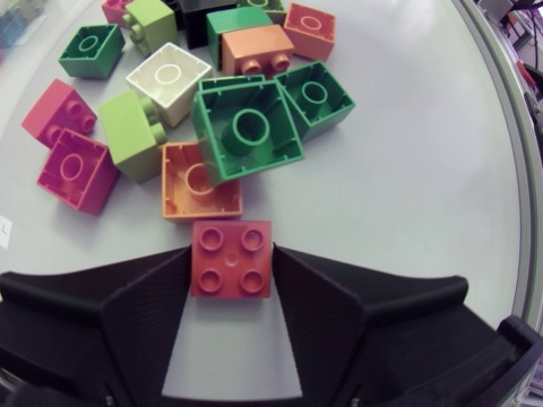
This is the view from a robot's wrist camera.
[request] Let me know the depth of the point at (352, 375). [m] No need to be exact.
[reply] 0.04
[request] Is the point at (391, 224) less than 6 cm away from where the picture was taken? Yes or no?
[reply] No
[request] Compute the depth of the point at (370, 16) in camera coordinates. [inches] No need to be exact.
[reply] 7
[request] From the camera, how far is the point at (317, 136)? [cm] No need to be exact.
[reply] 13
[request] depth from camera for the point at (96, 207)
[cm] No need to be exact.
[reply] 10
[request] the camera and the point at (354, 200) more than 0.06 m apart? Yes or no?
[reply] Yes
